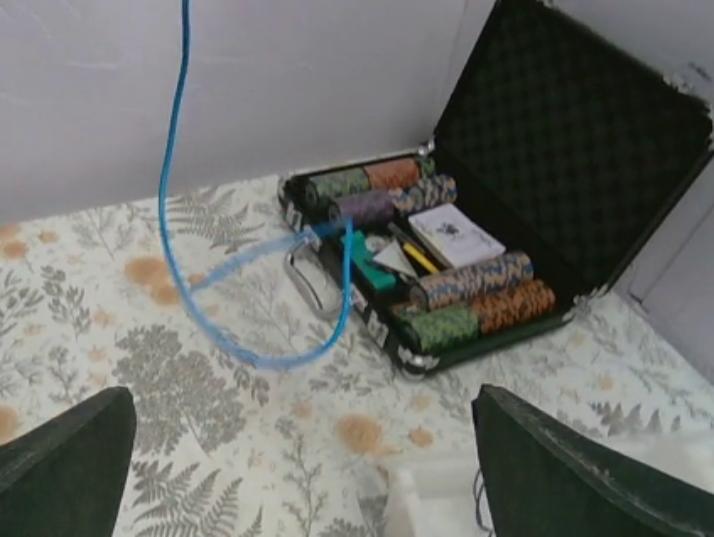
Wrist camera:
Prompt: Depth of the surface at column 193, row 524 from the viewer?
Response: 0.481 m

Prompt: What's the spatial distance between the surface at column 687, row 169 and the surface at column 287, row 142?
Response: 0.479 m

Prompt: what is distance between the surface at column 596, row 340 and the surface at column 667, row 7
Response: 0.328 m

Prompt: quick check: the surface at column 667, row 7 or the surface at column 66, row 404 closer to cam?
Response: The surface at column 66, row 404

Prompt: Between the surface at column 687, row 169 and the surface at column 287, row 142, how much farther out is the latter?
Response: 0.275 m

Prompt: what depth is the surface at column 596, row 340 at
Response: 0.706 m

Prompt: the depth at the surface at column 16, row 105?
Response: 0.670 m

Prompt: Report the point-to-point distance between the surface at column 66, row 404 and the surface at column 193, row 524.
Response: 0.157 m

